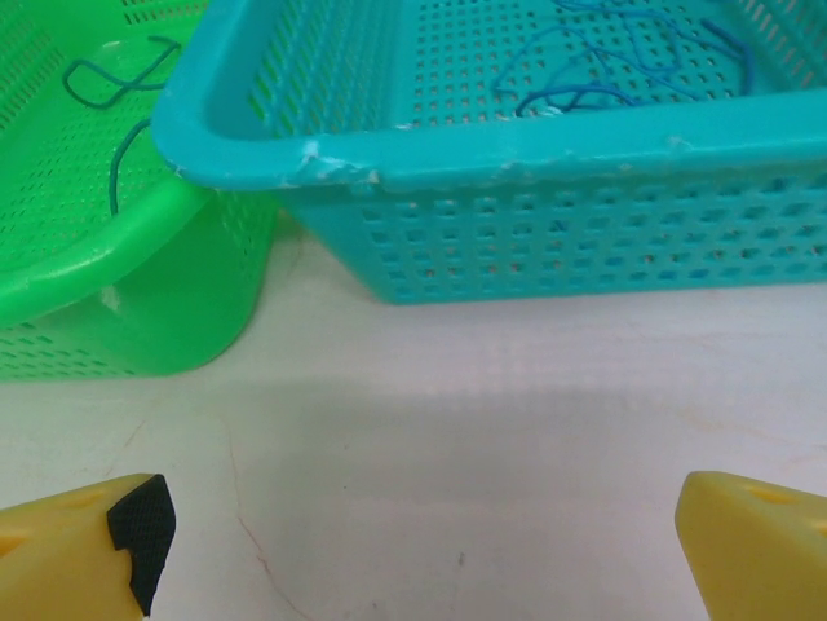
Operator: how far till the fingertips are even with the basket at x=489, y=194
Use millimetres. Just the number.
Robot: 63
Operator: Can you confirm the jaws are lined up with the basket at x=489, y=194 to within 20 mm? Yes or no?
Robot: No.
